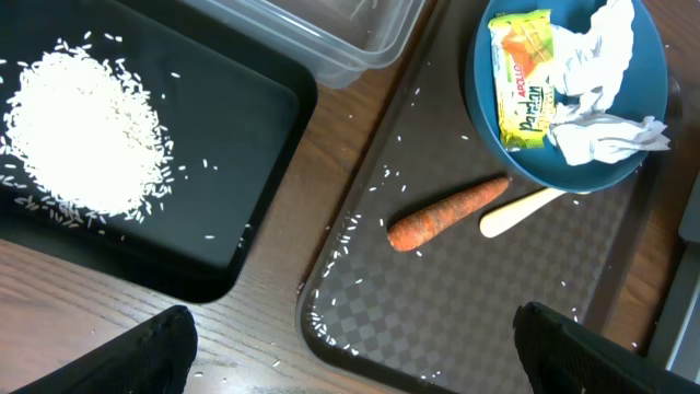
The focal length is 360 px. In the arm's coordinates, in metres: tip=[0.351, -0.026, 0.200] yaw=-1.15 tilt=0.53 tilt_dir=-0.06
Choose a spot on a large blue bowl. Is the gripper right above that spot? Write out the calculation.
Large blue bowl: at (640, 100)
Spot straight below the gripper: (286, 239)
Error right in the image ≈ 0.327 m
Error up in the image ≈ 0.130 m
Image right, in the arm's axes = (cos(yaw), sin(yaw)) = (cos(-1.15), sin(-1.15)) = (0.408, -0.913)
Image up, in the arm's axes = (-sin(yaw), cos(yaw)) = (0.913, 0.408)
Move = error right * image right + error up * image up = 0.327 * (0.408, -0.913) + 0.130 * (0.913, 0.408) = (0.252, -0.246) m
Goal = tip + move = (0.351, -0.026) + (0.252, -0.246) = (0.603, -0.272) m
Distance to move = sqrt(0.252^2 + (-0.246)^2) = 0.352 m
Lined up (within 0.02 m)? 0.352 >= 0.02, so no
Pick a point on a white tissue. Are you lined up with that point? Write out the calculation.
White tissue: at (604, 138)
Spot straight below the gripper: (286, 239)
Error right in the image ≈ 0.279 m
Error up in the image ≈ 0.091 m
Image right, in the arm's axes = (cos(yaw), sin(yaw)) = (cos(-1.15), sin(-1.15)) = (0.408, -0.913)
Image up, in the arm's axes = (-sin(yaw), cos(yaw)) = (0.913, 0.408)
Move = error right * image right + error up * image up = 0.279 * (0.408, -0.913) + 0.091 * (0.913, 0.408) = (0.197, -0.218) m
Goal = tip + move = (0.351, -0.026) + (0.197, -0.218) = (0.548, -0.244) m
Distance to move = sqrt(0.197^2 + (-0.218)^2) = 0.294 m
Lined up (within 0.02 m)? 0.294 >= 0.02, so no
